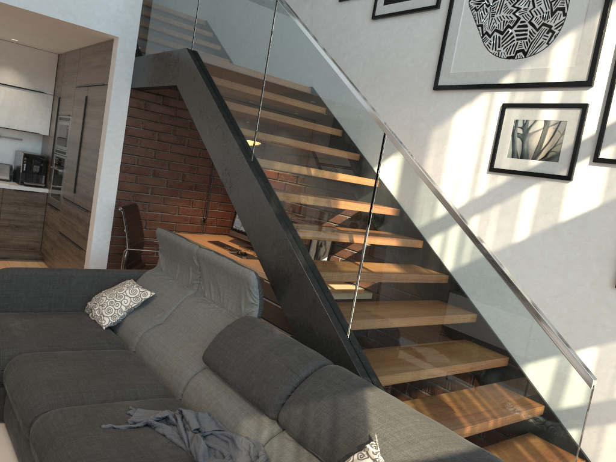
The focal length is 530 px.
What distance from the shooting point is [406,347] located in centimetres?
216

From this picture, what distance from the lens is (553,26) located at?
296cm

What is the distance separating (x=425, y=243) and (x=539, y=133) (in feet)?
4.38

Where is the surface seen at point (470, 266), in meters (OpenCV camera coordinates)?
(0.59, 0.13, 1.95)

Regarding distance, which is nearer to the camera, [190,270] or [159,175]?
[190,270]

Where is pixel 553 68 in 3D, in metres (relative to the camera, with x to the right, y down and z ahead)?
(1.36, -0.90, 2.94)

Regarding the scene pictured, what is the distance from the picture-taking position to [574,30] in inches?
113

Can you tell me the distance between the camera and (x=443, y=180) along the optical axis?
3489mm

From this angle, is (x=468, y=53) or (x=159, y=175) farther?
(x=159, y=175)

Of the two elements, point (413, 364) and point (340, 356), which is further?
point (340, 356)

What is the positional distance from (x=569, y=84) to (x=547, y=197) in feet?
2.01

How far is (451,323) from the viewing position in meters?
2.00

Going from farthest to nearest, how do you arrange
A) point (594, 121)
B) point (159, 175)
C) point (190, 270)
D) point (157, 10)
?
point (159, 175) > point (157, 10) > point (190, 270) > point (594, 121)

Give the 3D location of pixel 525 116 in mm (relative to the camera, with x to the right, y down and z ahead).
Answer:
(1247, -657, 3058)

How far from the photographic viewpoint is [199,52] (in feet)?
12.5

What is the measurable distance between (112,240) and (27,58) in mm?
2695

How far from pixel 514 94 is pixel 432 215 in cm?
146

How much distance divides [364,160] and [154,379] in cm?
148

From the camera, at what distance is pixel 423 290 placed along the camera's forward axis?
2113 mm

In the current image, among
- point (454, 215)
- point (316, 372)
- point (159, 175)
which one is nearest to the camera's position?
point (454, 215)

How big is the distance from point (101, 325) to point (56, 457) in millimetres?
1399

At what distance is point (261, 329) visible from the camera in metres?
2.54

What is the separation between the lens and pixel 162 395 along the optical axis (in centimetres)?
254
